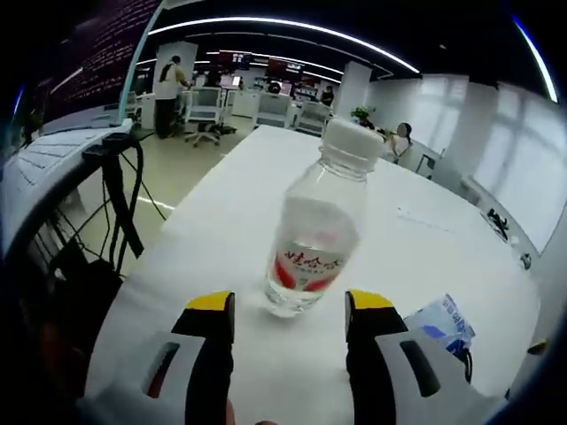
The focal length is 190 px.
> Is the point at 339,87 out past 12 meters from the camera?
no
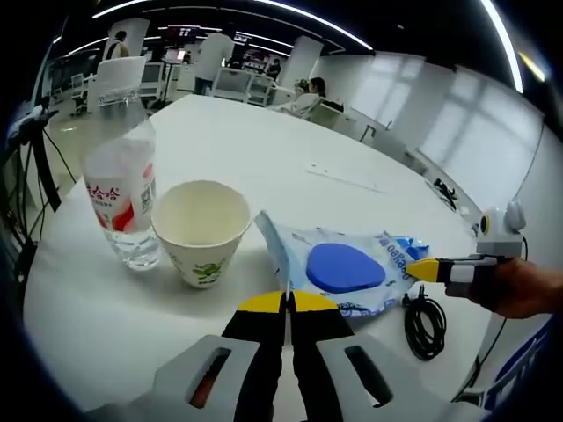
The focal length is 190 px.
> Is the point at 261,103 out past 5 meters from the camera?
no
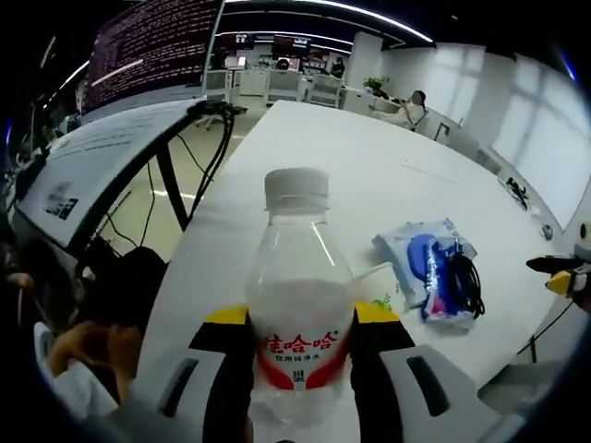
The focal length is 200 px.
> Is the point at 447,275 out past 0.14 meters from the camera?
yes
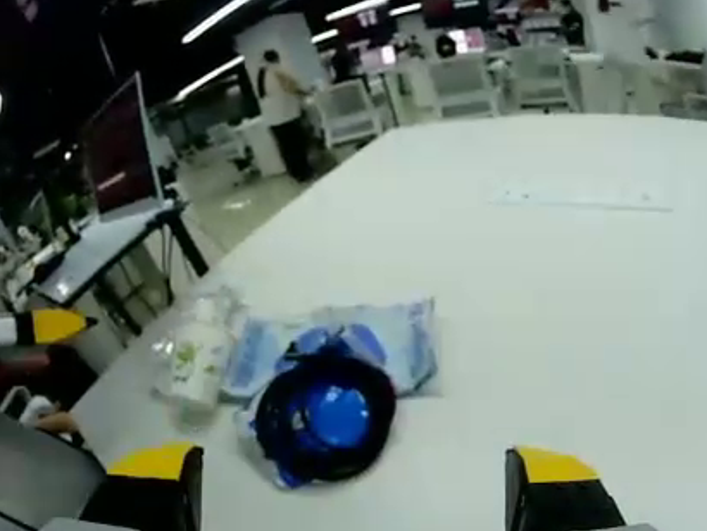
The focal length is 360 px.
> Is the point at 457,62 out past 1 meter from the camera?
yes
